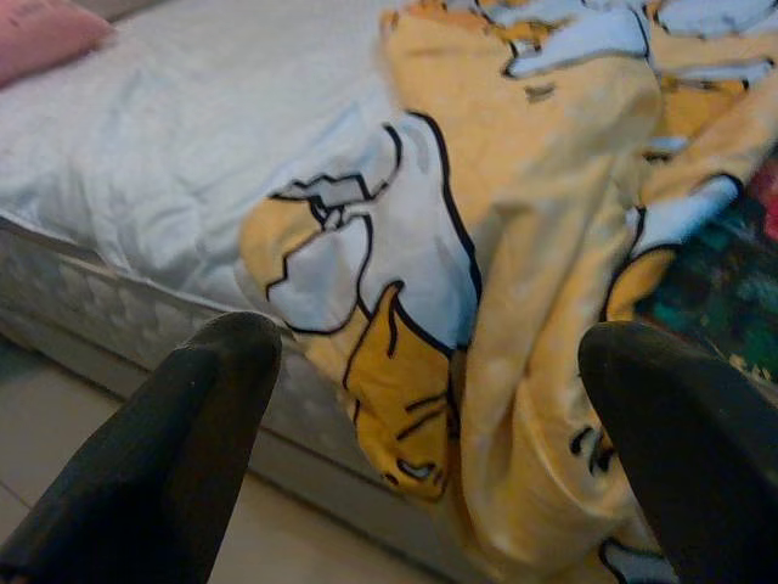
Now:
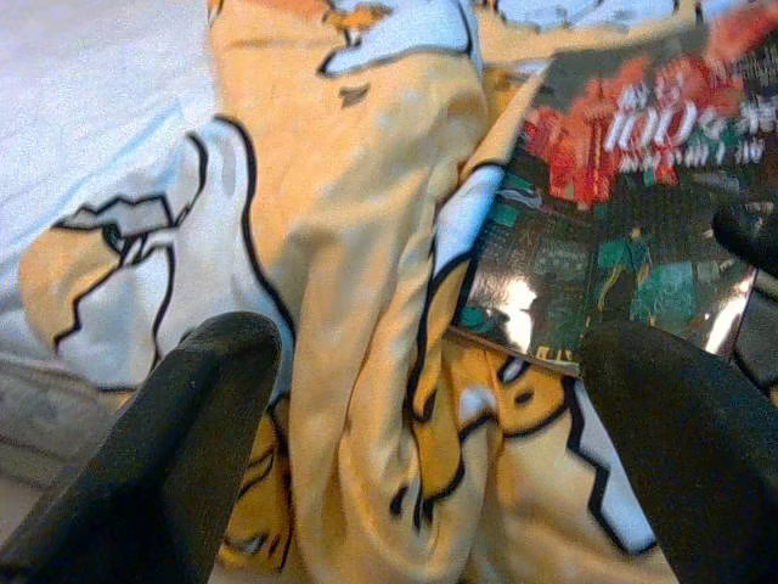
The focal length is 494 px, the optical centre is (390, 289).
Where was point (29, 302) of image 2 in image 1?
[249, 255]
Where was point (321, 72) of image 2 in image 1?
[505, 74]
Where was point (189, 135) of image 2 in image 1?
[383, 126]
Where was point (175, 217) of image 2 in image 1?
[371, 191]
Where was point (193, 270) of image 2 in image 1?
[395, 233]
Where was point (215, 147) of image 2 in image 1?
[408, 136]
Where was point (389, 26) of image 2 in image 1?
[569, 34]
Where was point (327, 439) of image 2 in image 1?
[505, 383]
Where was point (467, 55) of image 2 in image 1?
[646, 58]
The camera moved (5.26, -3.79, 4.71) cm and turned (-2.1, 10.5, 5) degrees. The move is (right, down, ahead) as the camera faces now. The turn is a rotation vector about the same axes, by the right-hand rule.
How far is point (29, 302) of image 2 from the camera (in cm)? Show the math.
Same point in image 1: (249, 255)
Lens distortion: small
Corrected for the turn = (249, 255) rotated by (2.1, -10.5, -5) degrees = (140, 251)
Shift in x = 140 − 29 = 111 px
Pixels from centre = 140 − 390 = -250 px
Depth = (focal length × move right − pixels from centre × move ahead) ÷ shift = (494 × 5.26 − (-250) × 4.71) ÷ 111 = (2598.44 − (-1177.5)) ÷ 111 = 3775.94 ÷ 111 = 34.0 cm
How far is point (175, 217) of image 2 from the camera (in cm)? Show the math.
Same point in image 1: (371, 191)
Lens distortion: small
Corrected for the turn = (371, 191) rotated by (2.1, -10.5, -5) degrees = (269, 175)
Shift in x = 269 − 175 = 94 px
Pixels from centre = 269 − 390 = -121 px
Depth = (focal length × move right − pixels from centre × move ahead) ÷ shift = (494 × 5.26 − (-121) × 4.71) ÷ 94 = (2598.44 − (-569.91)) ÷ 94 = 3168.35 ÷ 94 = 33.7 cm
